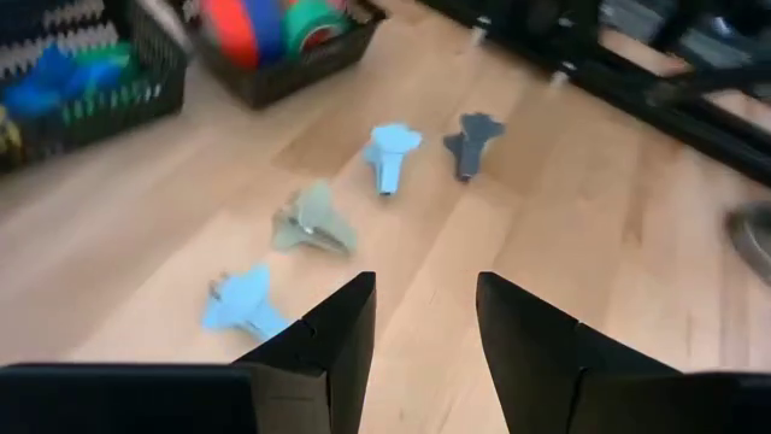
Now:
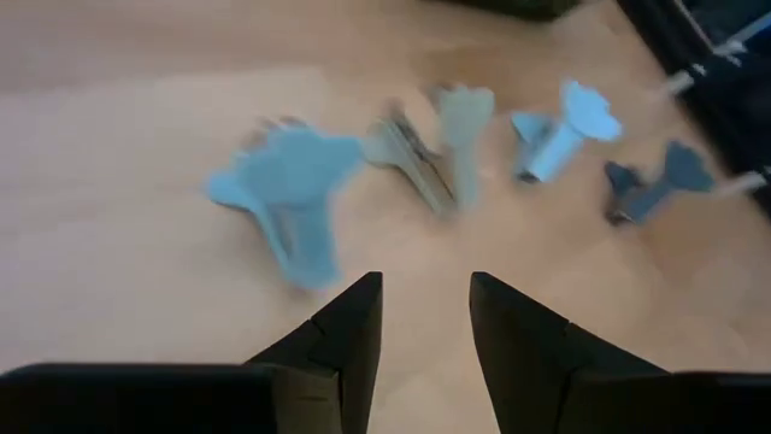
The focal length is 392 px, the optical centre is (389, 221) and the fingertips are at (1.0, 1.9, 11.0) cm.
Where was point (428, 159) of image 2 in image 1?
[314, 231]
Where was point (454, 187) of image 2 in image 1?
[338, 239]
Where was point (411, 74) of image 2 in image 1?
[280, 170]
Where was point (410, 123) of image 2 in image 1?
[292, 215]
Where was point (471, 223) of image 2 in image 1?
[365, 246]
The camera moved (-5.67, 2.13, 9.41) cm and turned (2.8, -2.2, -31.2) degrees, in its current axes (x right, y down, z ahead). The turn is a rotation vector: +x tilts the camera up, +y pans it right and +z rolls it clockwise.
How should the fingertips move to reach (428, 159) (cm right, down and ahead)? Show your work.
Same point in image 1: (314, 231)
Lens distortion: small
Without the rotation = (314, 231) rotated by (-2.8, 2.2, 31.2) degrees = (329, 213)
Disparity in x = 329 - 428 = -99 px
Pixels from centre = 329 - 389 = -60 px
Depth = (focal length · move right - pixels from centre · move ahead) / disparity = (392 · (-5.67) - (-60) · 9.41) / (-99) = (-2222.64 - (-564.6)) / (-99) = -1658.04 / (-99) = 16.7 cm
Right of the camera = (x - centre x) · depth / focal length = (428 - 389) · 16.7 / 392 = 1.7 cm
Down from the camera = (y - centre y) · depth / focal length = (159 - 221) · 16.7 / 392 = -2.6 cm
From the fingertips = (right, down, depth) - fingertips = (1.7, -2.6, 16.7) - (1.0, 1.9, 11.0) = (0.7, -4.5, 5.7) cm
Would closing now pinch that exact spot? no
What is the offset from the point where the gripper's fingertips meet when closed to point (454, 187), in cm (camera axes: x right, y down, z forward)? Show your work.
Same point in image 1: (338, 239)
Lens distortion: small
Without the rotation = (338, 239) rotated by (-2.8, 2.2, 31.2) degrees = (345, 232)
Disparity in x = 345 - 454 = -109 px
Pixels from centre = 345 - 389 = -44 px
Depth = (focal length · move right - pixels from centre · move ahead) / disparity = (392 · (-5.67) - (-44) · 9.41) / (-109) = (-2222.64 - (-414.04)) / (-109) = -1808.6 / (-109) = 16.6 cm
Right of the camera = (x - centre x) · depth / focal length = (454 - 389) · 16.6 / 392 = 2.8 cm
Down from the camera = (y - centre y) · depth / focal length = (187 - 221) · 16.6 / 392 = -1.4 cm
From the fingertips = (right, down, depth) - fingertips = (2.8, -1.4, 16.6) - (1.0, 1.9, 11.0) = (1.8, -3.3, 5.6) cm
Would closing now pinch that exact spot? no
